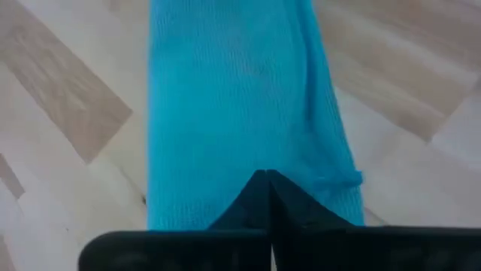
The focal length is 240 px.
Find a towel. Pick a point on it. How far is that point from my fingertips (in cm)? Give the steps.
Where the fingertips would meet: at (264, 178), depth ~ 10.9 cm
Towel: at (244, 117), depth ~ 13.9 cm
Ahead = object depth - fingertip depth = 13.9 - 10.9 = 3.0 cm
Right of the fingertips ~ -0.9 cm
Down from the fingertips ~ -2.9 cm
Straight-line distance = sqrt(ahead**2 + right**2 + down**2) = sqrt(3.0**2 + (-0.9)**2 + (-2.9)**2) = 4.3 cm
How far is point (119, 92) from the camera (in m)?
0.17
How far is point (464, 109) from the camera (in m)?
0.11
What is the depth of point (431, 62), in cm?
12.3
